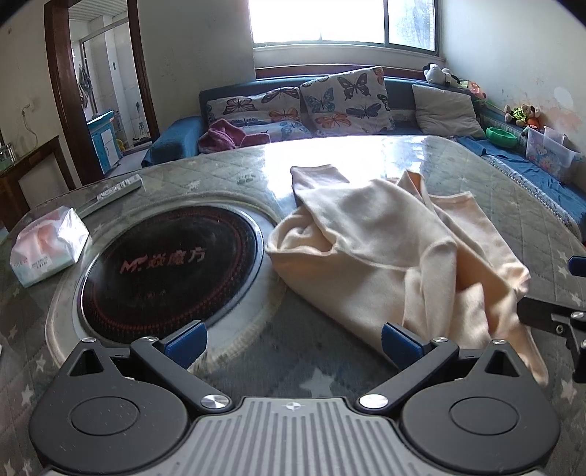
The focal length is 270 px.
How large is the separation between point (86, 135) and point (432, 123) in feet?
9.207

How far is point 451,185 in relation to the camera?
0.360 m

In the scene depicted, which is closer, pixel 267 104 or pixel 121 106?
pixel 267 104

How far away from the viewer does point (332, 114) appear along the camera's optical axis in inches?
62.88

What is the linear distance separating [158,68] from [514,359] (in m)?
2.137

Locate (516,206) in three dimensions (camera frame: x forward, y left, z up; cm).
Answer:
(31.5, -35.2, 8.0)

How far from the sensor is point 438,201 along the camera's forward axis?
31.0 cm

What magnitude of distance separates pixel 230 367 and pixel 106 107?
4.274 meters

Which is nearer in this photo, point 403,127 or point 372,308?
point 372,308

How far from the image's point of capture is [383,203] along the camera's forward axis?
254 mm

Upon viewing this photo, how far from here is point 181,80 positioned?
1.477m

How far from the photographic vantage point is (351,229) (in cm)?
24.6

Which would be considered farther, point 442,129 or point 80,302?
point 442,129

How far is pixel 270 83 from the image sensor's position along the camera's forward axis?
154.4 centimetres

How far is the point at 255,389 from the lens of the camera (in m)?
0.164

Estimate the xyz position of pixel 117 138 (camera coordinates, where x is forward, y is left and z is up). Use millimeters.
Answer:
(2813, 2349, 1580)

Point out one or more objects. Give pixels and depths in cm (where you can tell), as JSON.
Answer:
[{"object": "sofa", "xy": [405, 95], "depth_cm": 166.3}, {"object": "round black cooktop", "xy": [172, 271], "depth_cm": 26.1}, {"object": "crumpled cream garment", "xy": [396, 253], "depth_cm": 21.8}, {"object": "tissue pack", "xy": [48, 249]}, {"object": "remote", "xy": [117, 189], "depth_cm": 41.2}]

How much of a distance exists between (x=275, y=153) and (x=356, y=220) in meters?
0.288
